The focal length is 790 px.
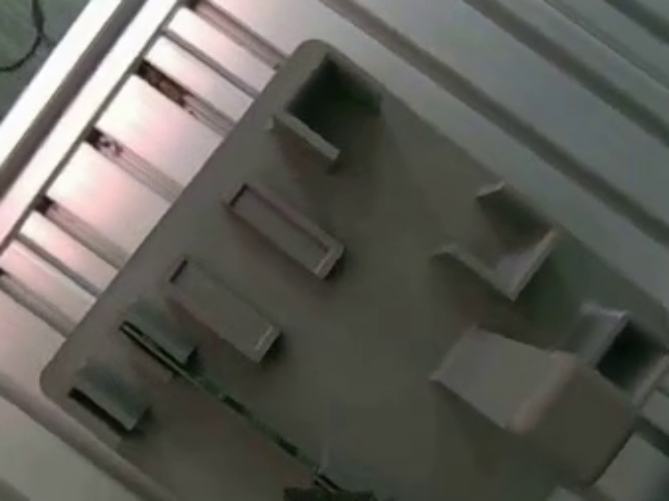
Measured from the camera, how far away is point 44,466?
14.13 inches

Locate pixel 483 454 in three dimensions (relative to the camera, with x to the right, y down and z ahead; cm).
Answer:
(6.8, 9.3, 36.6)

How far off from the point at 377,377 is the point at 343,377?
0.015 m

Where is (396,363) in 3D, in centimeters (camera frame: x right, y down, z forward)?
(2.8, 5.1, 36.2)

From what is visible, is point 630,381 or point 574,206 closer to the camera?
point 630,381

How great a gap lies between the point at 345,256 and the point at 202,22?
0.423ft

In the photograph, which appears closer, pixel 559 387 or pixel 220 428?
pixel 559 387

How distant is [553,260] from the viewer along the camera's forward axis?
0.366m

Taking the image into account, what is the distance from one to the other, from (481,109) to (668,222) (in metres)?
0.102

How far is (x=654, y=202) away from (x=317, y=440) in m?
0.192

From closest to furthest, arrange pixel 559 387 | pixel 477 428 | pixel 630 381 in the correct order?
pixel 559 387, pixel 630 381, pixel 477 428

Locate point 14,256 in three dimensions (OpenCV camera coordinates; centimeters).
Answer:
(-15.0, 0.3, 35.9)

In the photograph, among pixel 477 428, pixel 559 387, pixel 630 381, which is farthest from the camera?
pixel 477 428

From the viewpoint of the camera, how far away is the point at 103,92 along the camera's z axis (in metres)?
0.361

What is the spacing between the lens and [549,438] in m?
0.226

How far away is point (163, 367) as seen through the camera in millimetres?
335

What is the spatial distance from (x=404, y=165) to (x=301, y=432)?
5.14 inches

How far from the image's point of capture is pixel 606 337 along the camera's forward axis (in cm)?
33.0

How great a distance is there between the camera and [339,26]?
368 millimetres

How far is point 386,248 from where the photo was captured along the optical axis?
1.186 ft

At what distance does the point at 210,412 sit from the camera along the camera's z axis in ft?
1.169

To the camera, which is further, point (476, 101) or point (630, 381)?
point (476, 101)

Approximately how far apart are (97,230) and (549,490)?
240 millimetres
